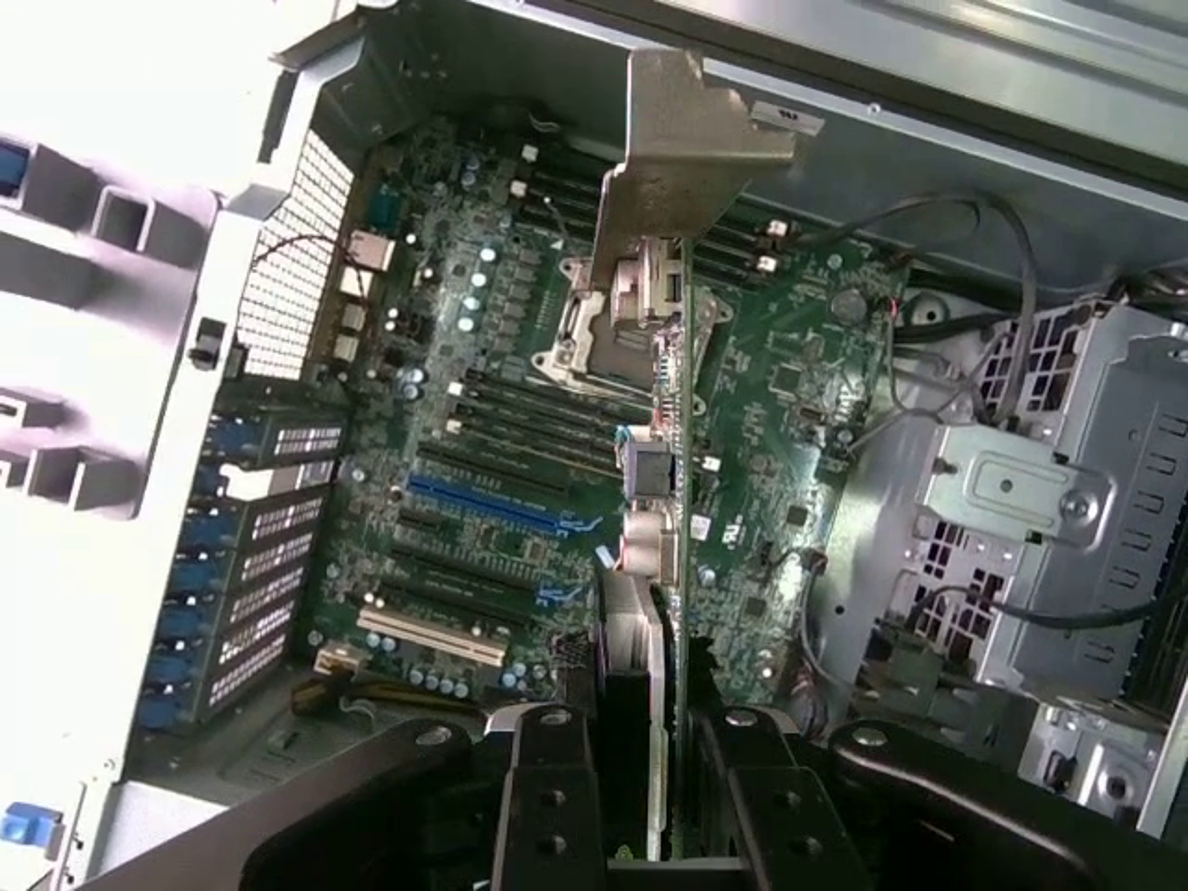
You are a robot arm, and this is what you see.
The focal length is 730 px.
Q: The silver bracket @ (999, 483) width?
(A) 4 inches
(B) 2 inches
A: B
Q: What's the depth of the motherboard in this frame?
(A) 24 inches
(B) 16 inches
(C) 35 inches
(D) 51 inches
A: B
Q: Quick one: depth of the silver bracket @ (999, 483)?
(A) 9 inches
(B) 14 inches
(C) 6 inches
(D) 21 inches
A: B
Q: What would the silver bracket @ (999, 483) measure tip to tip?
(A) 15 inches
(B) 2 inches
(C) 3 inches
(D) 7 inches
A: C
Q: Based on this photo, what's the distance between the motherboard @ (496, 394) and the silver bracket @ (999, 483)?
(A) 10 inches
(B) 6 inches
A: A
